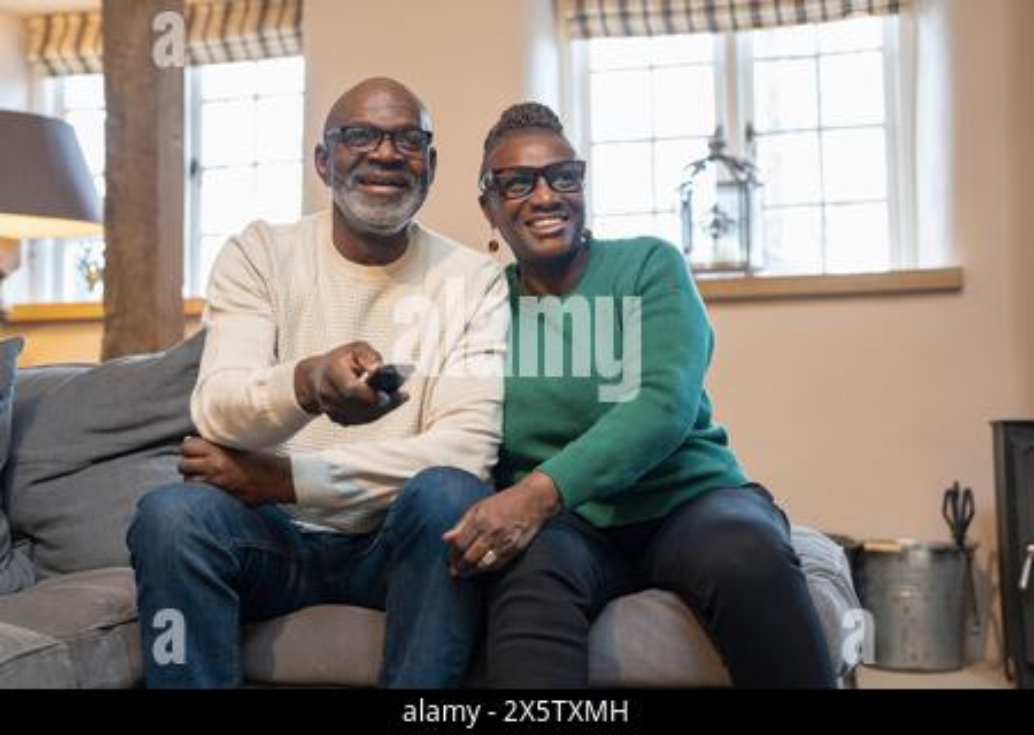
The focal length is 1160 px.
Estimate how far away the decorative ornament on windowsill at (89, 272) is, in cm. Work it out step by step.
Edge pixels: (90, 244), (90, 294)
True span ≈ 16.3 cm
Span in pixels = 294 - 244 = 50 px
Distance = focal length * true span / span in pixels = 1160 * 16.3 / 50 = 378.2 cm
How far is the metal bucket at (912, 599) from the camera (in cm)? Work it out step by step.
Edge pixels: (913, 542), (913, 672)
True span ≈ 30.7 cm
Span in pixels = 672 - 542 = 130 px
Distance = focal length * true span / span in pixels = 1160 * 30.7 / 130 = 273.9 cm
